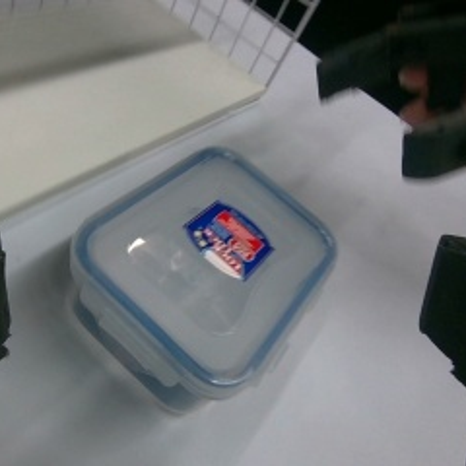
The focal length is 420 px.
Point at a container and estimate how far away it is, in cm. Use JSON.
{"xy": [204, 266], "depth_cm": 17.9}
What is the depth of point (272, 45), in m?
0.463
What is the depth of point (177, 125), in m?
0.298
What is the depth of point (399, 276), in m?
0.304
